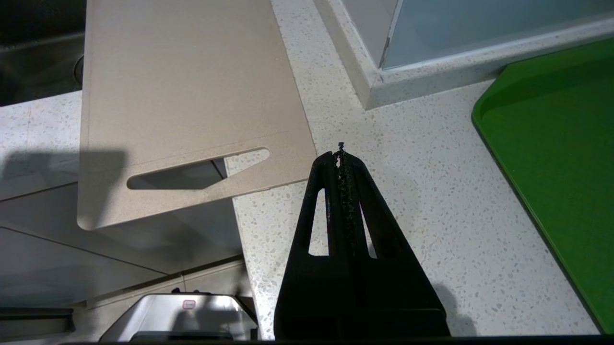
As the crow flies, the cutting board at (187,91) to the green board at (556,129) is 41.2 cm.
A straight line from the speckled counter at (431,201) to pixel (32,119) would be 46.3 cm long.
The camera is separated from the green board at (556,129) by 34.1 cm.
